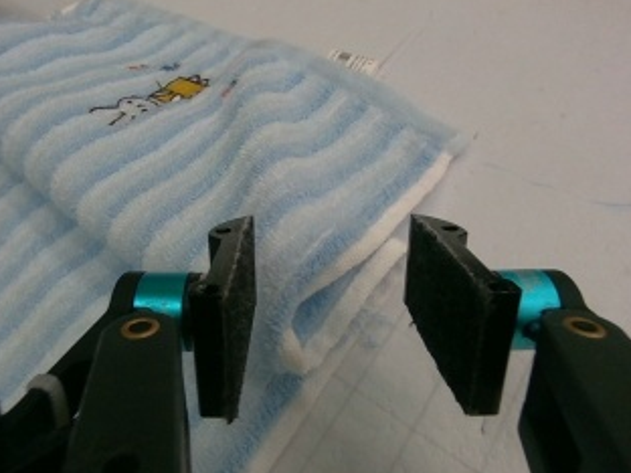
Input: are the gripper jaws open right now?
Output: Yes, the two jaws are apart with a clear gap between them.
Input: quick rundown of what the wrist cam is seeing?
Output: A light blue and white striped towel with a small embroidered cartoon character lies on a pale surface, with one edge folded near the gripper. Two black gripper jaws with teal parts are in the foreground, one on each side. A small white tag sticks out at the towel's far edge.
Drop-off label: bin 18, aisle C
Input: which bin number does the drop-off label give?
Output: The label gives bin 18.
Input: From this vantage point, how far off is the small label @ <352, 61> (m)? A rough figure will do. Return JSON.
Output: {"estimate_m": 0.23}
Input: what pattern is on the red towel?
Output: The towel is light blue rather than red, and it has wavy-looking stripes.
